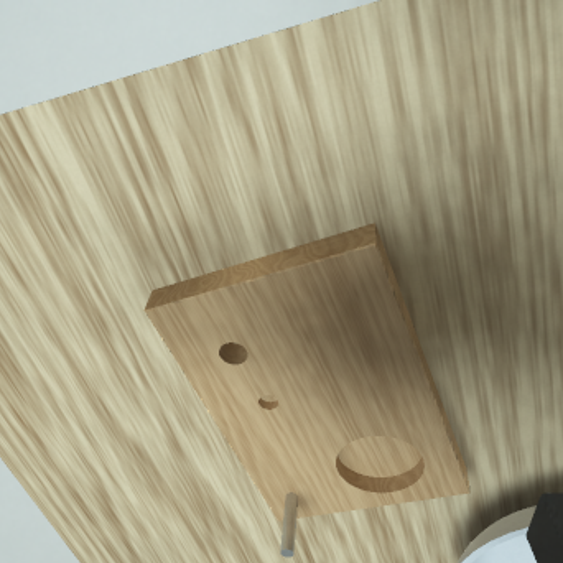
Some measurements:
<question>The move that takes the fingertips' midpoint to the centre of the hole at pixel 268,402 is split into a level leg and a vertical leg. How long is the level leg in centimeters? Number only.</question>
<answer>4.8</answer>
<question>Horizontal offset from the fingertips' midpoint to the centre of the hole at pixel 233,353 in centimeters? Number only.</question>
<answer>3.1</answer>
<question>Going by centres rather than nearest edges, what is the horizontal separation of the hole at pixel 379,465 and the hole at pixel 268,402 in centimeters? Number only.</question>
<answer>4.6</answer>
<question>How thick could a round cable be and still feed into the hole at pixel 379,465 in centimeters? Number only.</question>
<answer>3.0</answer>
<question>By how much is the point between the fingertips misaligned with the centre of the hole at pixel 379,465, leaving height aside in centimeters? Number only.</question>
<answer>8.2</answer>
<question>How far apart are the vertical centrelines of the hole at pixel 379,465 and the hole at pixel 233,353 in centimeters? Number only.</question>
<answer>6.8</answer>
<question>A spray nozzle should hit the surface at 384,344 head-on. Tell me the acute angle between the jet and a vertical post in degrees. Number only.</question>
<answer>0</answer>
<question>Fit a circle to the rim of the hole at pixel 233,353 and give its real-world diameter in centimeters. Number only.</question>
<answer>0.9</answer>
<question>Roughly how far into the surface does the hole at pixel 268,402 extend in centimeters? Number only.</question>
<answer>0.3</answer>
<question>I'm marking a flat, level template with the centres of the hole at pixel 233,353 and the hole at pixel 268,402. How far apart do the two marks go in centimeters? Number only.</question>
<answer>2.3</answer>
